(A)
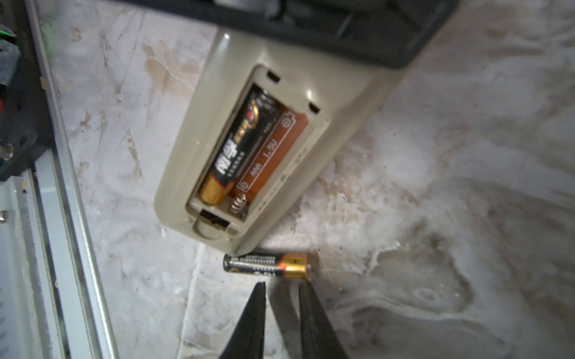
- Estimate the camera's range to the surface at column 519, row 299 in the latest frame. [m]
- I'd say 0.075 m.
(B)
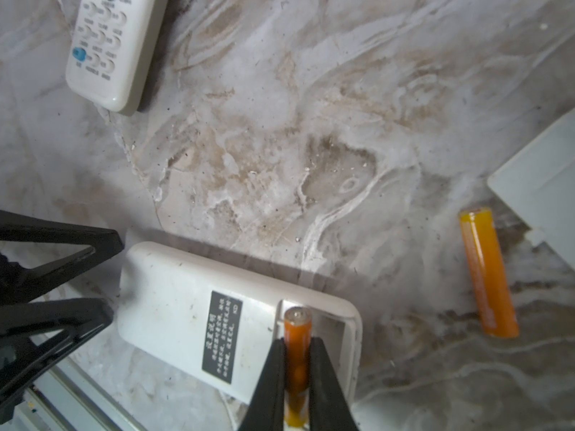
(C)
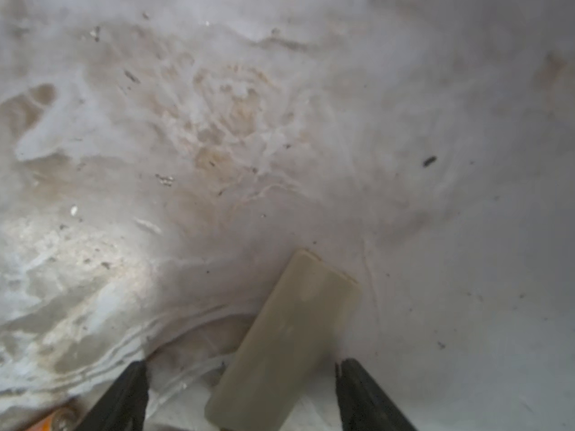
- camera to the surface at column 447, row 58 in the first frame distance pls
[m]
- Estimated at 0.090 m.
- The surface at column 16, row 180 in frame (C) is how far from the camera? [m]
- I'd say 0.075 m.
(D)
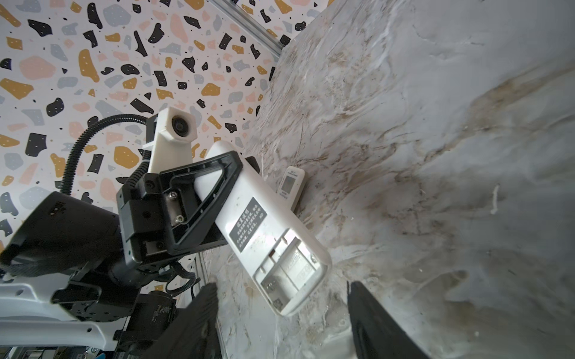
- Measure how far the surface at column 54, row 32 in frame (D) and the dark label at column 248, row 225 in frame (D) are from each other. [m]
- Estimated: 0.763 m.
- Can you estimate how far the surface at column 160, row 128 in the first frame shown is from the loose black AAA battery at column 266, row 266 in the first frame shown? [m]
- Estimated: 0.110 m.
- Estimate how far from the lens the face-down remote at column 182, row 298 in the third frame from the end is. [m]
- It's 0.122 m away.
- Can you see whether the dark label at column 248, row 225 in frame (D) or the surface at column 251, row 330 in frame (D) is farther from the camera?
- It's the surface at column 251, row 330 in frame (D).
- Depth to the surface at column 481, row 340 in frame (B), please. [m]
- Roughly 0.091 m.
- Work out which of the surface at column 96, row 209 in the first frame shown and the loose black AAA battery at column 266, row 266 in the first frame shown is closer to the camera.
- It's the loose black AAA battery at column 266, row 266 in the first frame shown.
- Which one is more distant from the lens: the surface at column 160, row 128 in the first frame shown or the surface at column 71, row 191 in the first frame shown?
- I'd go with the surface at column 71, row 191 in the first frame shown.
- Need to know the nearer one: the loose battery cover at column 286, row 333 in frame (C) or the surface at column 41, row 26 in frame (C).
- It looks like the surface at column 41, row 26 in frame (C) is nearer.
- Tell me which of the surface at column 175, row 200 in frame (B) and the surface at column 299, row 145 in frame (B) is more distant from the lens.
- The farther one is the surface at column 175, row 200 in frame (B).
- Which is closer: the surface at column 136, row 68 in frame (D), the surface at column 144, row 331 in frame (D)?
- The surface at column 144, row 331 in frame (D) is closer.
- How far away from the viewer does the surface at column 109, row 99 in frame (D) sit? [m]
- About 0.571 m from the camera.
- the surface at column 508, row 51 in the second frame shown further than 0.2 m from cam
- no
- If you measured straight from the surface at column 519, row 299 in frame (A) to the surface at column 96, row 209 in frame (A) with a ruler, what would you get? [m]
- Straight line: 0.236 m.
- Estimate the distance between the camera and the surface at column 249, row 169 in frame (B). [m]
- It's roughly 0.128 m from the lens.
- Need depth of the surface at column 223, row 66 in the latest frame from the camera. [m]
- Roughly 0.691 m from the viewpoint.
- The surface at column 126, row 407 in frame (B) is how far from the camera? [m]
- Somewhere near 0.165 m.
